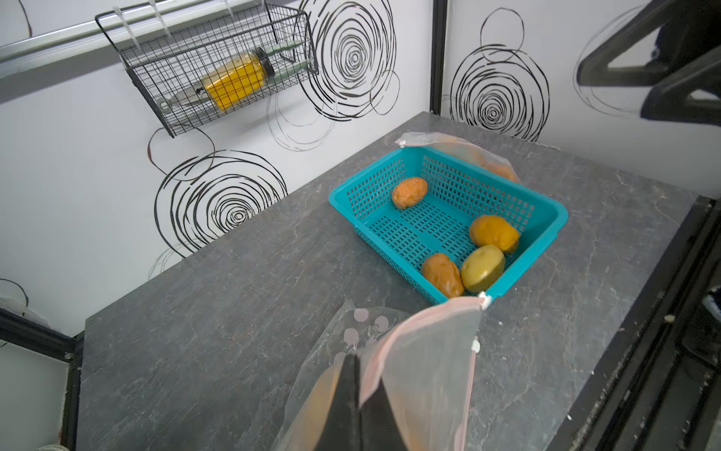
Can you tell how far the teal basket at pixel [444, 164] is from the camera? Reply in plain English.
Answer: The teal basket at pixel [444, 164] lies at roughly 54.5 cm from the camera.
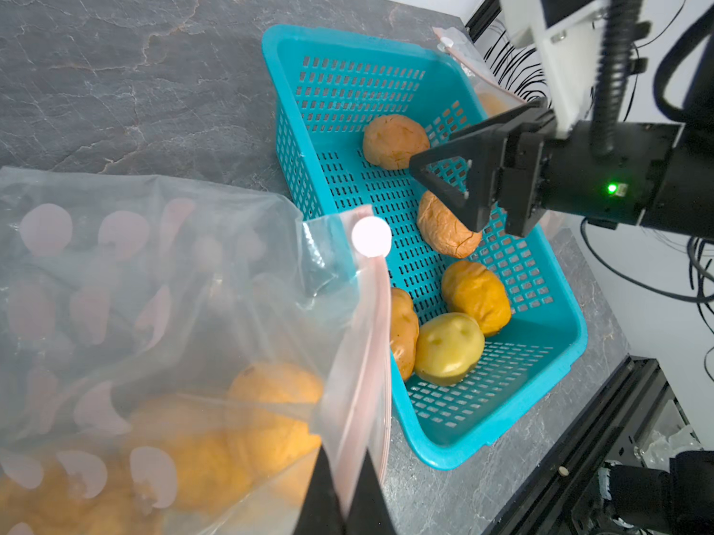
Can you tell how far the point at [415, 507] is from the camera? Reply in plain English.
Answer: The point at [415, 507] lies at roughly 30.2 cm from the camera.
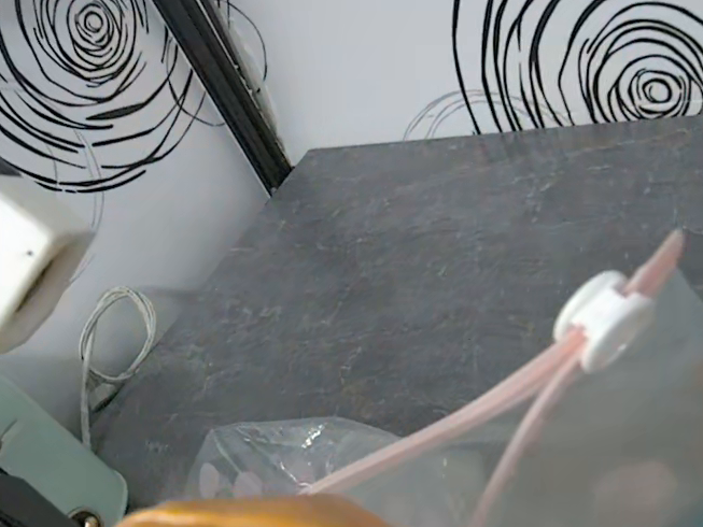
Can you tell how far the point at [615, 253] is from the camera? Reply in plain English.
Answer: The point at [615, 253] lies at roughly 52.0 cm from the camera.
